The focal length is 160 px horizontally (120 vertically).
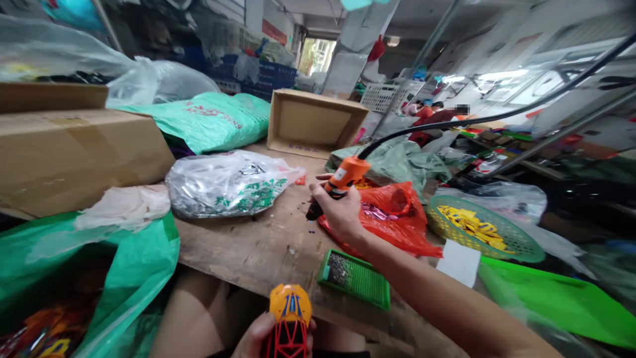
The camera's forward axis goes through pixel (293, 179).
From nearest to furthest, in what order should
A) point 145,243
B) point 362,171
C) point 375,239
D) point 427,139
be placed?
point 362,171 < point 375,239 < point 145,243 < point 427,139

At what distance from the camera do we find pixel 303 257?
1.241ft

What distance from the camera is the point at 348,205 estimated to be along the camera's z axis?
0.830 ft

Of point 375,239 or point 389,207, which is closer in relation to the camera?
point 375,239

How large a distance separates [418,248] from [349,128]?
2.271ft

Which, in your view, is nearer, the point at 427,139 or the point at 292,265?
the point at 292,265

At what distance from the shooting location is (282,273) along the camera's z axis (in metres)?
0.338

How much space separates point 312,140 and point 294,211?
0.709 m

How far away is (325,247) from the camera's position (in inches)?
16.10

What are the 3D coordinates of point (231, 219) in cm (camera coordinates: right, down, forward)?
(-17.0, 14.4, 43.1)

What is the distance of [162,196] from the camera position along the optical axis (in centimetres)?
39.5

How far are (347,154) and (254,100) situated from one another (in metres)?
0.819

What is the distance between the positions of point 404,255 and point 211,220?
0.426 metres

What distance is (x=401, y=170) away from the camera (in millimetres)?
610

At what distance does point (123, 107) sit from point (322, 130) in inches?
36.21

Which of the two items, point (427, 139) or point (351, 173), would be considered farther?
point (427, 139)

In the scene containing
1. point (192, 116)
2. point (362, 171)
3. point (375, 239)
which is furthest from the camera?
point (192, 116)

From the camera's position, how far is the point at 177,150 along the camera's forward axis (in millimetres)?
562

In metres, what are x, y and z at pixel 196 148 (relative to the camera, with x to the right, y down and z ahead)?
(-0.311, -0.133, 0.507)

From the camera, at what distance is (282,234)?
1.381ft

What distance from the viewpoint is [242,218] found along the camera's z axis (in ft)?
1.439

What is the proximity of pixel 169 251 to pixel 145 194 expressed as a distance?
0.603ft

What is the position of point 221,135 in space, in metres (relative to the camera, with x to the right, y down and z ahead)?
(-0.267, -0.215, 0.584)
